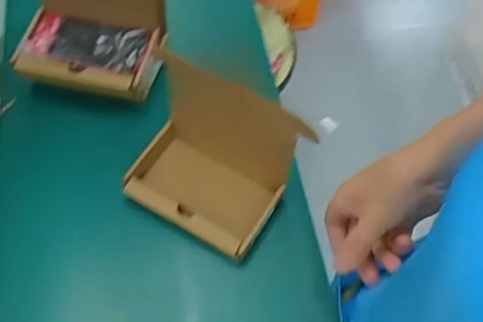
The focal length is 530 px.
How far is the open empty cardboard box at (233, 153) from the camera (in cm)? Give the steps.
Edge pixels: (158, 48), (318, 141)
True size: about 16.0 cm
Size in the image = sqrt((318 - 158)^2 + (141 - 48)^2) = 185 px
Depth = focal length * true size / size in the image = 530 * 16.0 / 185 = 45.8 cm
